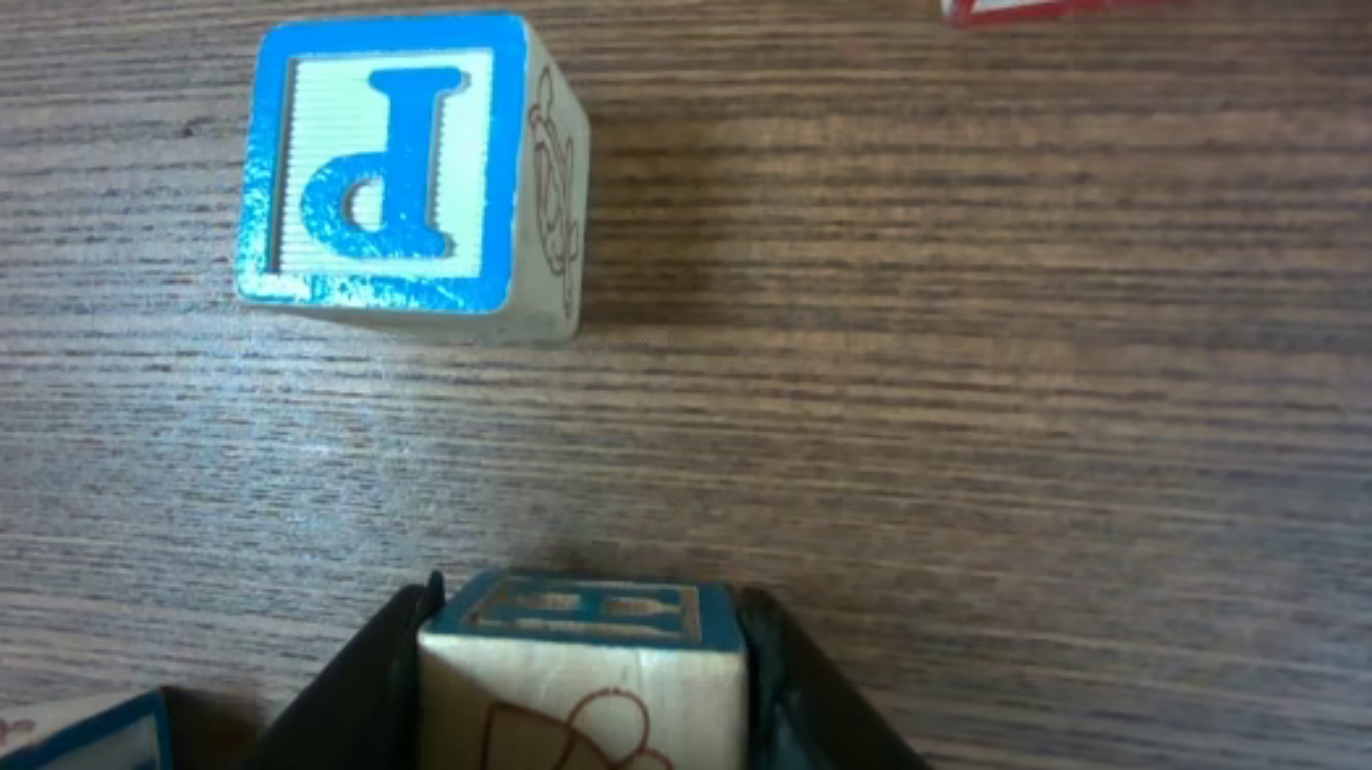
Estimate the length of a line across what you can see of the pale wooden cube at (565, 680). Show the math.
Real size ~ 3.0 cm
Edge pixels: (420, 680), (747, 680)
Apparent size = 747 - 420 = 327 px
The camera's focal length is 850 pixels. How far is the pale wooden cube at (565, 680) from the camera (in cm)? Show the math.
Depth = focal length * real size / apparent size = 850 * 3.0 / 327 = 7.8 cm
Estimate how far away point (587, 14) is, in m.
0.116
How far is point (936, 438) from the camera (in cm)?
10.1
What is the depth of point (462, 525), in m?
0.111
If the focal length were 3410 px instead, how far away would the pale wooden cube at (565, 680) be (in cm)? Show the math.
Depth = focal length * real size / apparent size = 3410 * 3.0 / 327 = 31.3 cm
